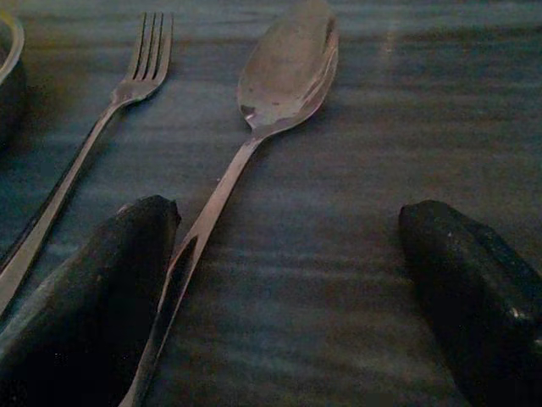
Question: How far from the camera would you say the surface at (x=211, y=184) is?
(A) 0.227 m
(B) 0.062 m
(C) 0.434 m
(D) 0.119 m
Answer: D

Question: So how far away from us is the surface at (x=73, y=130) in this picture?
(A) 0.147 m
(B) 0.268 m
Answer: A

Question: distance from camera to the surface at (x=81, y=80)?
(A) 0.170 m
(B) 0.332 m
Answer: A

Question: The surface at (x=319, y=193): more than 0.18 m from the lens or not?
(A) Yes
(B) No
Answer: B

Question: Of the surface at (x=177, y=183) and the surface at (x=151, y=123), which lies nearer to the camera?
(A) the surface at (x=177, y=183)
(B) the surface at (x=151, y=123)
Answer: A

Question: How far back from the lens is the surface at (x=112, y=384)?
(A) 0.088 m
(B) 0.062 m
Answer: B

